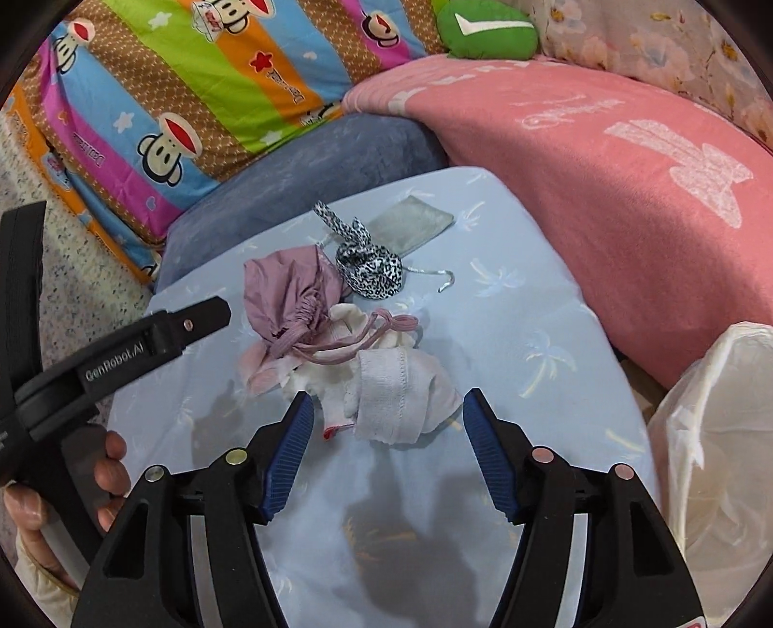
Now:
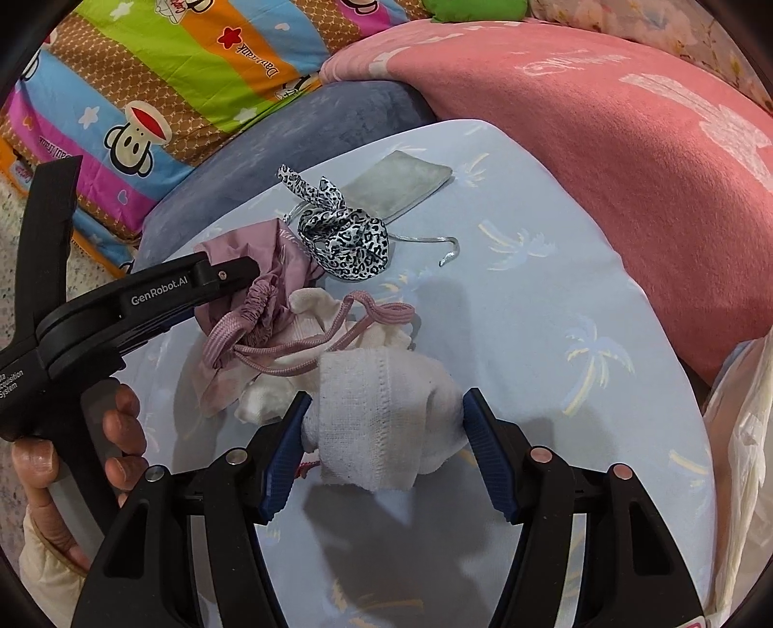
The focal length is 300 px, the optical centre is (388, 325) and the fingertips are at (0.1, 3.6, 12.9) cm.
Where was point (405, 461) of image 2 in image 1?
[413, 426]
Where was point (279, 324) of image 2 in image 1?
[320, 328]
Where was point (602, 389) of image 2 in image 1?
[550, 382]
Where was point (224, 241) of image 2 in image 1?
[274, 259]
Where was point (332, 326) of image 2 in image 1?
[362, 332]
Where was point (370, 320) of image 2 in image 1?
[387, 328]
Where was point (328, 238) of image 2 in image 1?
[357, 266]
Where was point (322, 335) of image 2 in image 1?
[351, 337]
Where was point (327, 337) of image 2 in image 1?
[358, 339]
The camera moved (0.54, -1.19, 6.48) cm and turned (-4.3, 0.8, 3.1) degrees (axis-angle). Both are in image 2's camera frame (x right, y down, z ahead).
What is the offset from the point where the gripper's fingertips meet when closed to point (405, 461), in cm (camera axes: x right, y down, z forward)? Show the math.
Same point in image 1: (413, 426)
Lens distortion: too large to triangulate
Depth by eye ≈ 9.9 cm
Right of the camera ≈ 0.6 cm
Down from the camera ≈ 4.9 cm
From the fingertips = (right, down, depth) - fingertips = (0.6, 4.9, 9.9) - (0.1, 3.6, 12.9) = (0.5, 1.3, -3.0) cm
Between the fingers? maybe
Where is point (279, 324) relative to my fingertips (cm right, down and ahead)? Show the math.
Same point in image 1: (320, 328)
Lens distortion: too large to triangulate
Depth by eye ≈ 16.3 cm
Right of the camera ≈ -6.2 cm
Down from the camera ≈ 0.0 cm
From the fingertips = (right, down, depth) - fingertips = (-6.2, 0.0, 16.3) - (0.1, 3.6, 12.9) = (-6.3, -3.6, 3.4) cm
Between the fingers? no
